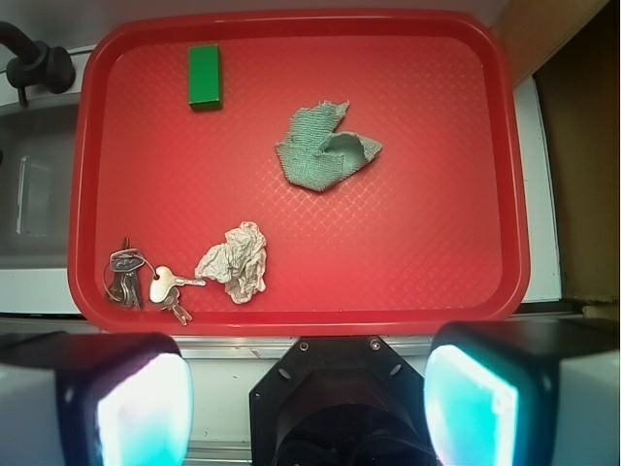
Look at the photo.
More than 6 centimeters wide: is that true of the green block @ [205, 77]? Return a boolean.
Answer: false
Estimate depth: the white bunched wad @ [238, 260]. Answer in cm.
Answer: 28.6 centimeters
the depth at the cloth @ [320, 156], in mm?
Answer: 299 millimeters
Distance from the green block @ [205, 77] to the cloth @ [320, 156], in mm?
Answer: 140 millimeters
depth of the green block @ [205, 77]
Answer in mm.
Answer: 309 millimeters
